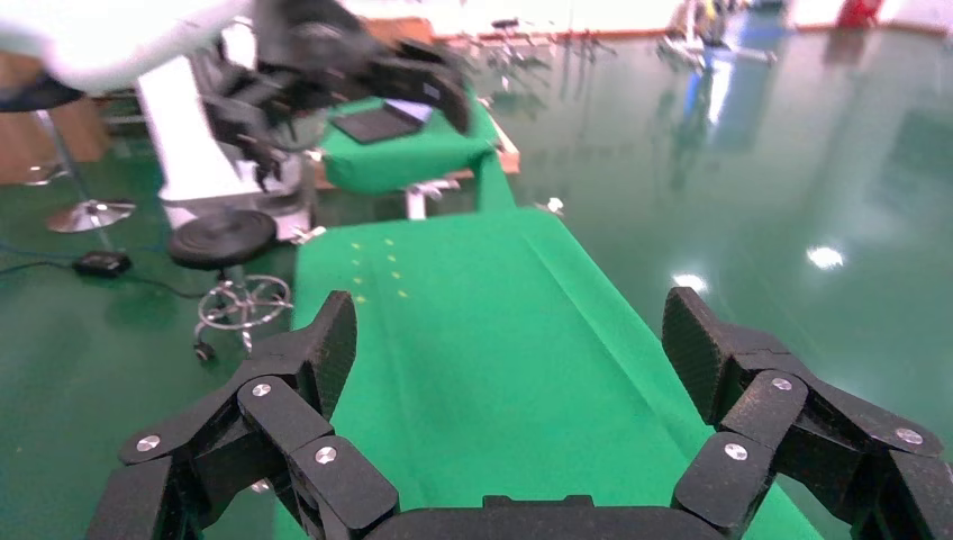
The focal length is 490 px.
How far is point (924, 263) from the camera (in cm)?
181.9
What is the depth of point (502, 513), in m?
0.069
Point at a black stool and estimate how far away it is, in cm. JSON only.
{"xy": [44, 95], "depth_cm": 184.9}
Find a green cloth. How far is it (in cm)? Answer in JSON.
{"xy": [379, 168], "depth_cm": 135.6}
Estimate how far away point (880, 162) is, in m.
2.508
